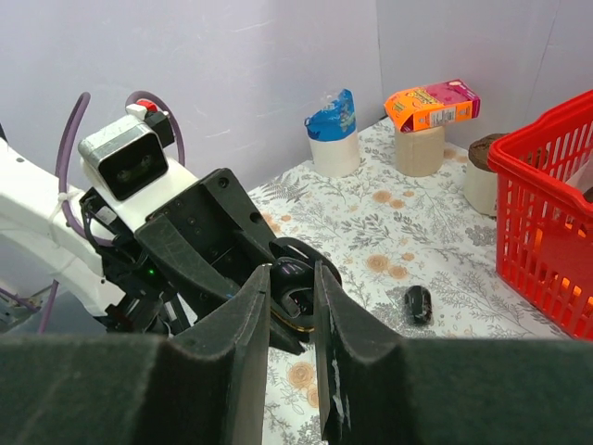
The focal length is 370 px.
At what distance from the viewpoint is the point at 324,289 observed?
0.112 metres

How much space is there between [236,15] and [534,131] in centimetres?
58.5

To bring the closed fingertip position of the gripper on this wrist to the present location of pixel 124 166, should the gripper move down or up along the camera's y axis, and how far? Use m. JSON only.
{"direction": "up", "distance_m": 0.056}

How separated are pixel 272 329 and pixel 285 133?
0.785m

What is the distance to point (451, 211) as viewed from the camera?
0.705 m

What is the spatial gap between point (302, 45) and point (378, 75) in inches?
10.34

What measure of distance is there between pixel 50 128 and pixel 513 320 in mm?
839

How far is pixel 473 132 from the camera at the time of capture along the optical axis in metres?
0.827

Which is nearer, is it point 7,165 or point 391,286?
point 7,165

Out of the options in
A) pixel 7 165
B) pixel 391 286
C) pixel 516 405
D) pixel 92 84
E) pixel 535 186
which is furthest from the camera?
pixel 92 84

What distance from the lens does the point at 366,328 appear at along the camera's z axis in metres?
0.082

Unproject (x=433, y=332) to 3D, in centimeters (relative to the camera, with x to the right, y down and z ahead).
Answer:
(20.3, 15.8, 54.1)

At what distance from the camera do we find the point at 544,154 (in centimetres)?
47.6

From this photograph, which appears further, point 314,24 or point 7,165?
point 314,24

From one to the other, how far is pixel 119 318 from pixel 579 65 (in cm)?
81.2

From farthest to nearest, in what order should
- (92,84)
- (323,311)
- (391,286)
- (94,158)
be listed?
(92,84) > (391,286) > (94,158) > (323,311)

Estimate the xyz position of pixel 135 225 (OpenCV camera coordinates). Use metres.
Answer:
(-0.106, -0.001, 0.238)

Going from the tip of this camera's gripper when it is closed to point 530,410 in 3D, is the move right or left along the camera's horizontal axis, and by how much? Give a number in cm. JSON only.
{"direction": "right", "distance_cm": 2.1}

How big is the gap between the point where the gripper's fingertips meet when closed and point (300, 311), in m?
0.057

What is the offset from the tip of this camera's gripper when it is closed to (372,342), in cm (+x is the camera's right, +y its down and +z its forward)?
(1.7, 0.4, -7.6)

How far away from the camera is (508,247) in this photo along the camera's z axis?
20.46 inches

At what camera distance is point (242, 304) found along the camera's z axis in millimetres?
99

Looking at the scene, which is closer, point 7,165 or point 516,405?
point 516,405

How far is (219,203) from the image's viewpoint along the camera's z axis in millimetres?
241

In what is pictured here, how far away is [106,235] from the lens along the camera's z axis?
13.81 inches

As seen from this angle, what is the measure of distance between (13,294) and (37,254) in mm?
418

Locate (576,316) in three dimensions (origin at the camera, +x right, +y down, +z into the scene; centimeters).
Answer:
(35.2, 11.3, 45.2)
